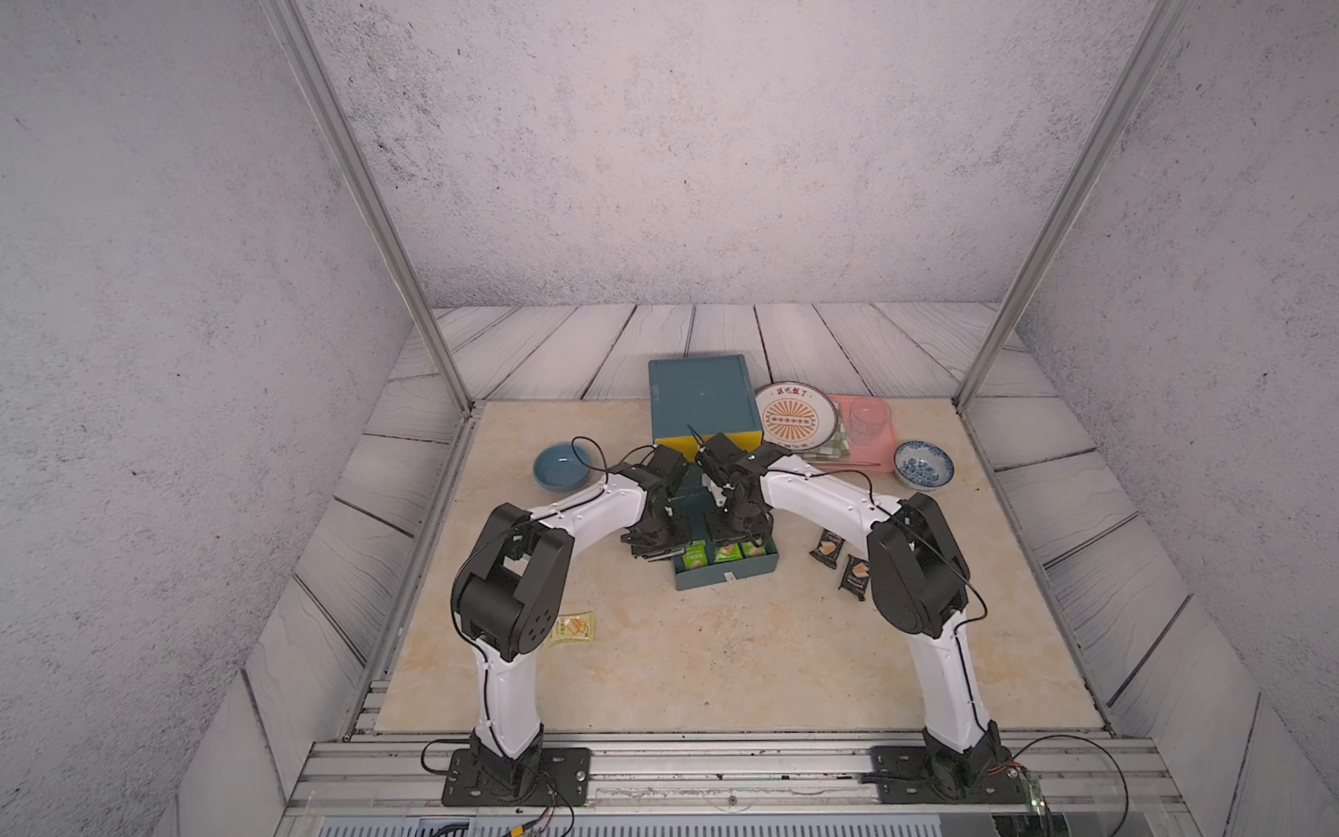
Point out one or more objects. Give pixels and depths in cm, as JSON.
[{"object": "aluminium mounting rail", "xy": [632, 776], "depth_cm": 76.1}, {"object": "blue white patterned bowl", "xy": [914, 462], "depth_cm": 110.0}, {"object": "clear glass cup", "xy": [868, 416], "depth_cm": 114.5}]
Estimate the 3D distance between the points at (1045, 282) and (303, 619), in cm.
136.3
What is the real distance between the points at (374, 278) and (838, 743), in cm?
108.9
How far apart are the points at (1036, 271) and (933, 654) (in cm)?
78.6
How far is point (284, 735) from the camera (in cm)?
71.7
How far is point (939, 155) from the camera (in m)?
0.869
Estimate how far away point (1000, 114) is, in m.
0.819
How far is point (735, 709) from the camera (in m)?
0.813
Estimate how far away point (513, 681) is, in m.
0.570
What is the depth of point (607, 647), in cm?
87.7
